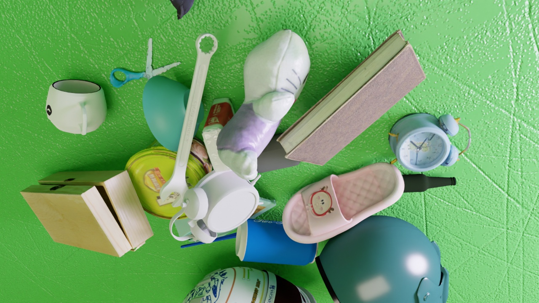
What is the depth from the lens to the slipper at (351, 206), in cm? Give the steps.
Edges: (284, 228), (401, 173)
True size parallel to the image plane ≈ 22.2 cm
Apparent size = √((401 − 284)² + (228 − 173)²) = 129 px
Focal length ≈ 390 px
Depth = focal length × true size / apparent size = 390 × 22.2 / 129 = 67.1 cm
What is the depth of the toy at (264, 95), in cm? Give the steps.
Edges: (294, 32), (227, 167)
True size parallel to the image plane ≈ 20.9 cm
Apparent size = √((294 − 227)² + (167 − 32)²) = 151 px
Depth = focal length × true size / apparent size = 390 × 20.9 / 151 = 54.0 cm
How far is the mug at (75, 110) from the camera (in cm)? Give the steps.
Edges: (45, 107), (106, 107)
True size parallel to the image plane ≈ 9.9 cm
Apparent size = 106 − 45 = 61 px
Depth = focal length × true size / apparent size = 390 × 9.9 / 61 = 63.3 cm
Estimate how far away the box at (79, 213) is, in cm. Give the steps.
Edges: (21, 191), (153, 234)
True size parallel to the image plane ≈ 24.4 cm
Apparent size = √((153 − 21)² + (234 − 191)²) = 139 px
Depth = focal length × true size / apparent size = 390 × 24.4 / 139 = 68.5 cm
